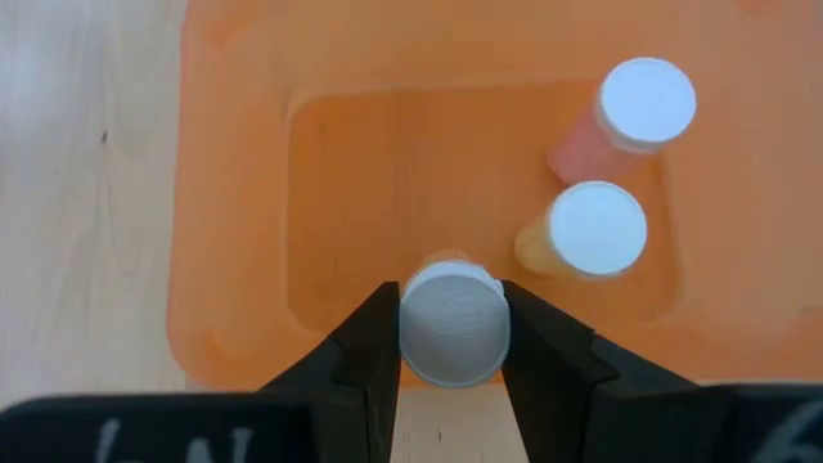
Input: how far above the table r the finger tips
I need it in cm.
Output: Approximately 6.5 centimetres.
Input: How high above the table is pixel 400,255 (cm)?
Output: Approximately 0.0 centimetres.
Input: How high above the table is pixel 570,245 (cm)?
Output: Approximately 6.4 centimetres.
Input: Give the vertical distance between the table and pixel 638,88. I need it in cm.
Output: Approximately 6.6 centimetres.
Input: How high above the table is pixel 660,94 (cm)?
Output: Approximately 6.7 centimetres.
